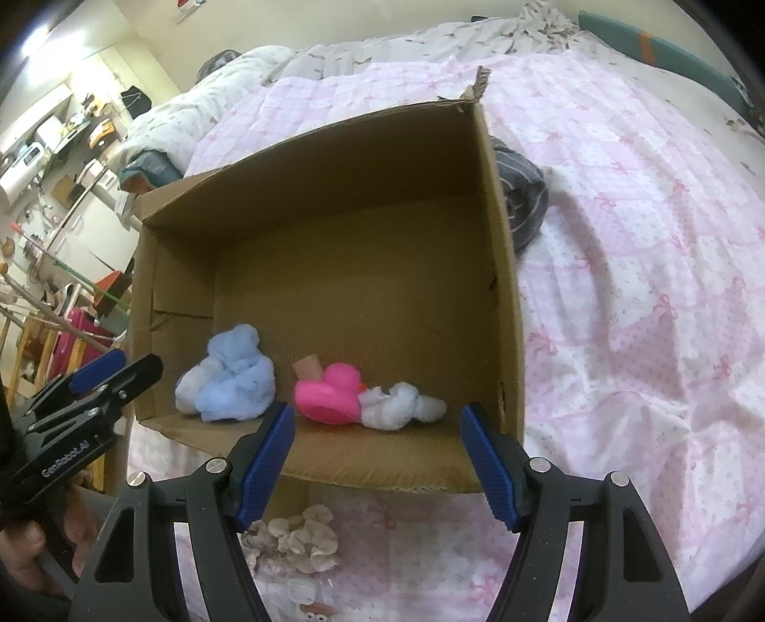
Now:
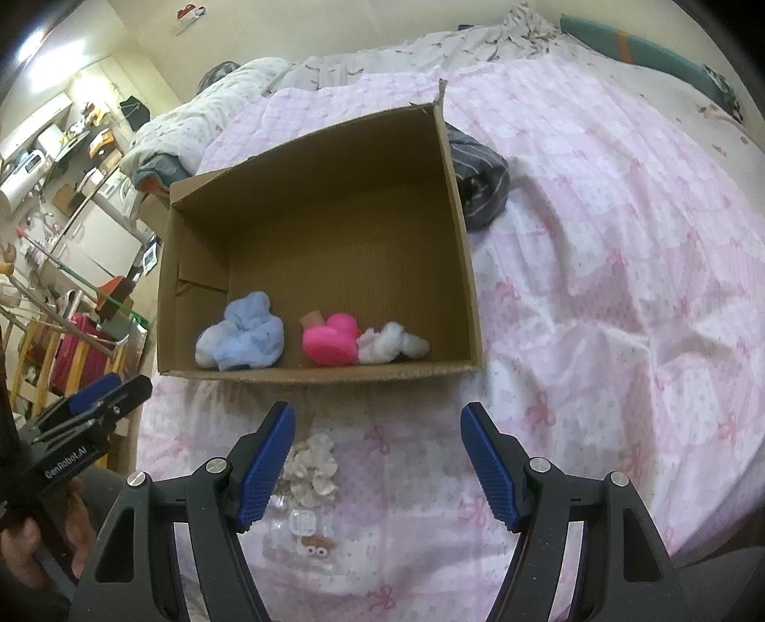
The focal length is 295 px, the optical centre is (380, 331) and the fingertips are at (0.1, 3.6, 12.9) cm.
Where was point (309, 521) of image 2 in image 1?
[308, 591]
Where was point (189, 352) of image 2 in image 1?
[169, 397]
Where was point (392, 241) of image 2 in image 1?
[409, 271]
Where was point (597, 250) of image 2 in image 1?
[643, 295]
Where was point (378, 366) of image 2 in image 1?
[386, 435]
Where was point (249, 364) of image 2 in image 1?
[235, 418]
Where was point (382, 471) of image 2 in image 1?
[387, 546]
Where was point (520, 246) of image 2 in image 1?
[557, 283]
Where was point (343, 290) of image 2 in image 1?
[346, 330]
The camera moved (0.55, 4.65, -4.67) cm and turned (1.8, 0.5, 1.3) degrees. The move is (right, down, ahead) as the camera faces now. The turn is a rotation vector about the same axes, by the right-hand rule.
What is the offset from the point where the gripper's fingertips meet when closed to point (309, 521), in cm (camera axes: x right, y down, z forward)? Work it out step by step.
Same point in image 1: (308, 591)
Lens distortion: too large to triangulate
Depth: about 18.6 cm
Right of the camera: about -5.4 cm
Down from the camera: about 14.4 cm
Offset = (right, down, depth) - fingertips = (-5.4, 14.4, 18.6) - (0.1, 3.6, 12.9) = (-5.5, 10.8, 5.7) cm
Would the fingertips close on that exact spot? no
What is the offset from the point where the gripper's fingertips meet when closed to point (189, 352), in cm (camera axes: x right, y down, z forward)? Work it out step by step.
Same point in image 1: (169, 397)
Lens distortion: too large to triangulate
Depth: about 25.9 cm
Right of the camera: about -19.8 cm
Down from the camera: about 2.2 cm
Offset = (right, down, depth) - fingertips = (-19.8, 2.2, 25.9) - (0.1, 3.6, 12.9) = (-19.9, -1.4, 13.0) cm
Would the fingertips close on that exact spot? no
